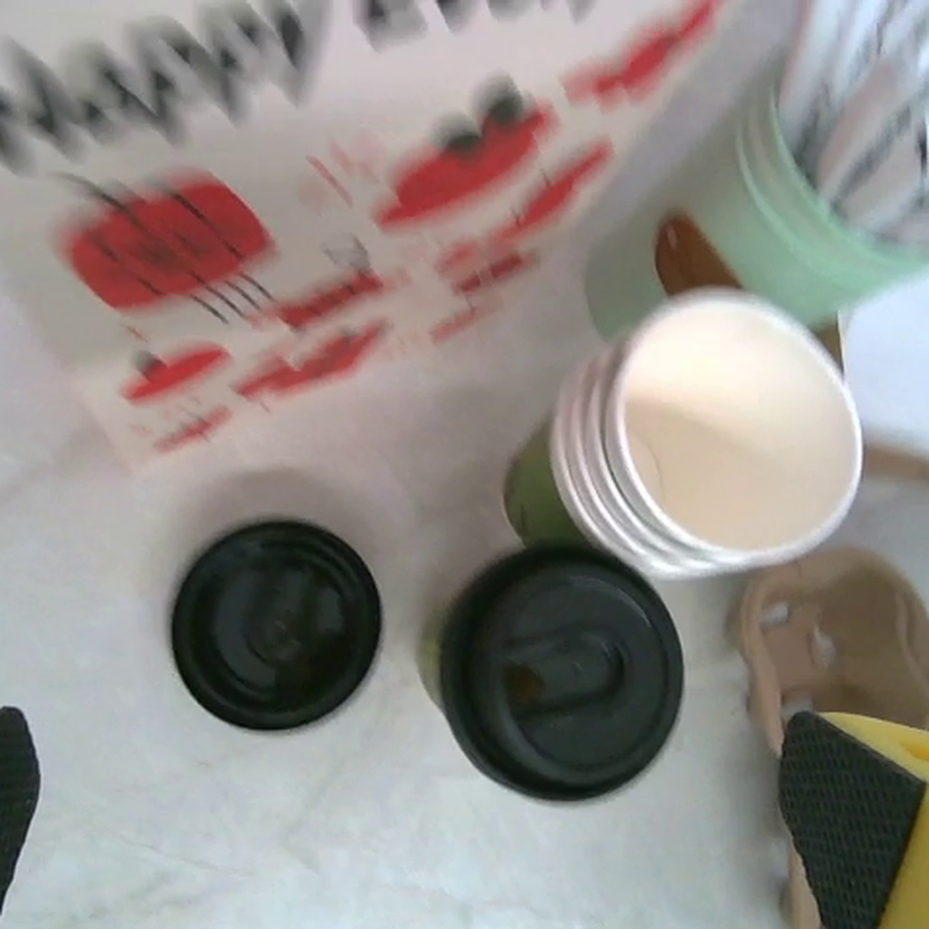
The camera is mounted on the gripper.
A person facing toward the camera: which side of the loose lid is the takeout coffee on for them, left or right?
left
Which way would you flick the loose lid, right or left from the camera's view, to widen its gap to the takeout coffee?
left
